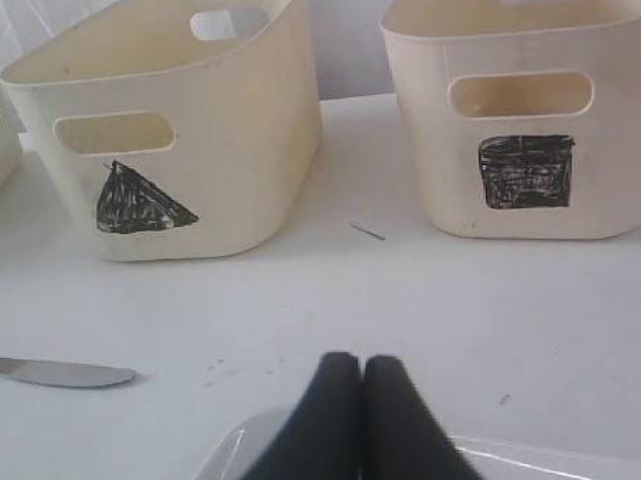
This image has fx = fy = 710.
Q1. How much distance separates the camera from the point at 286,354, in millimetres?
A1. About 456 millimetres

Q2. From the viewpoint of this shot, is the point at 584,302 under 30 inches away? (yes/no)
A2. Yes

